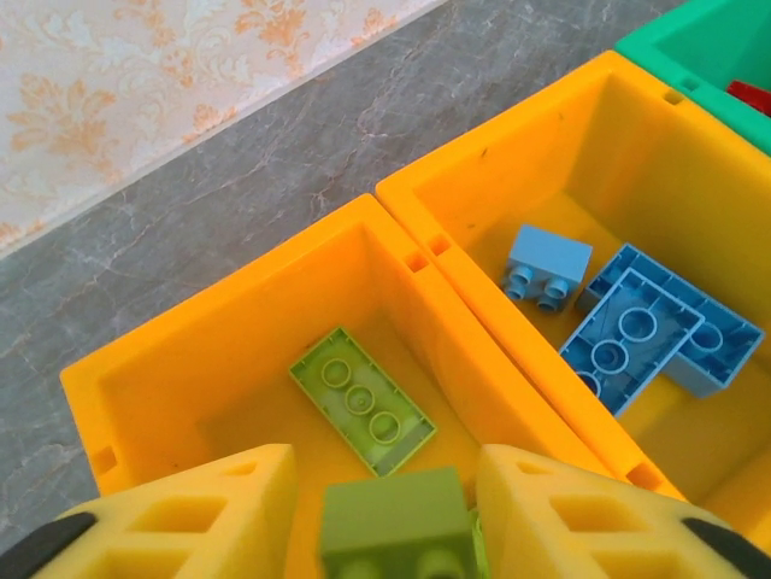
The side of the image the blue bin at (568,157) must move toward to reach the lime green brick at (393,531) is the left.
Gripper direction (vertical, image) to get closer to the blue bin at (568,157): up.
the blue bin at (568,157) is the destination; in depth from the camera, the lime green brick at (393,531) goes farther
